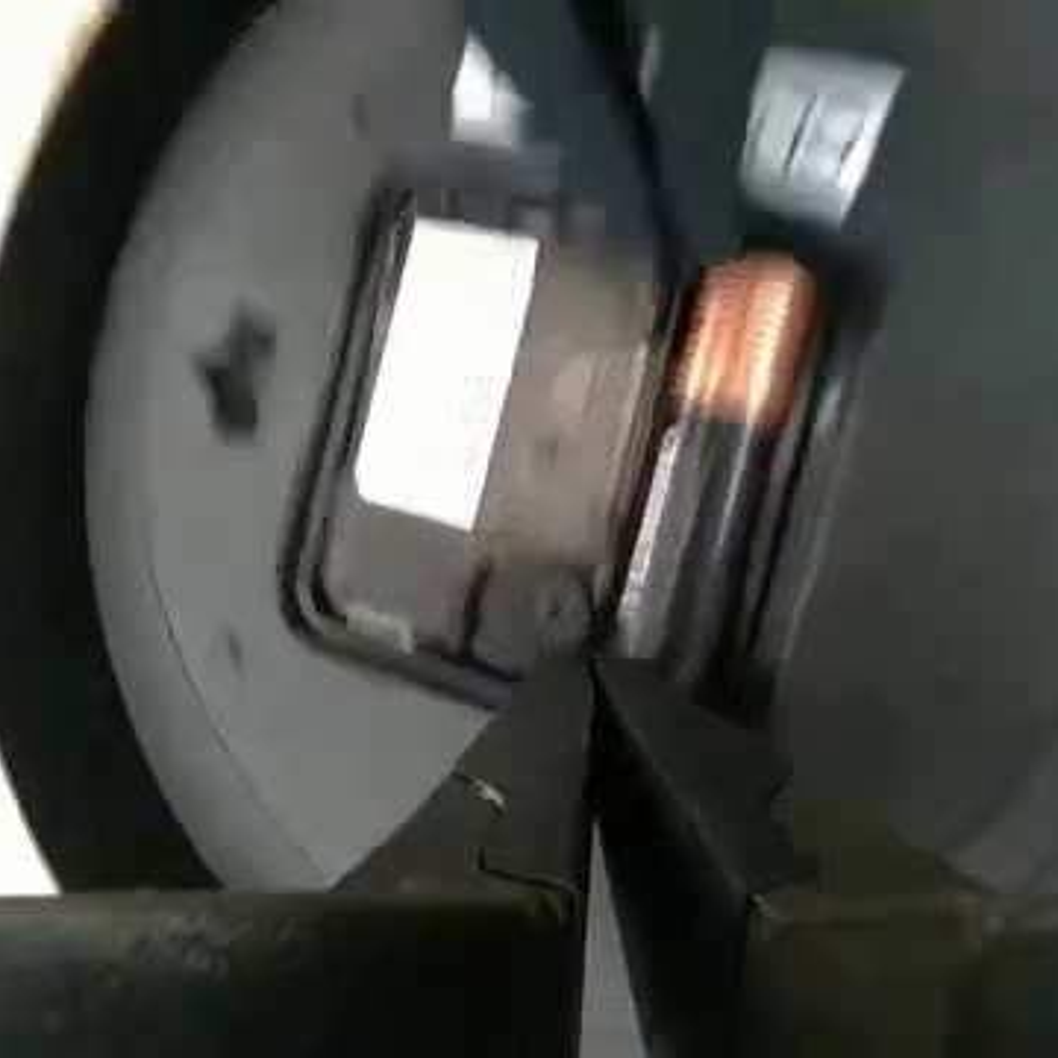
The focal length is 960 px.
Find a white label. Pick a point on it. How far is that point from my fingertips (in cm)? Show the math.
Where the fingertips would meet: at (596, 692), depth: about 10.9 cm
White label: at (456, 324), depth: about 13.3 cm
Forward = object depth - fingertip depth = 13.3 - 10.9 = 2.4 cm
Right of the fingertips: about -1.7 cm
Down from the fingertips: about -4.7 cm
Straight-line distance = sqrt(forward^2 + right^2 + down^2) = sqrt(2.4^2 + (-1.7)^2 + (-4.7)^2) = 5.5 cm
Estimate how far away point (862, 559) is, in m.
0.120
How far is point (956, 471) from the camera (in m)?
0.118
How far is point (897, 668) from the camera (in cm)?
11.9
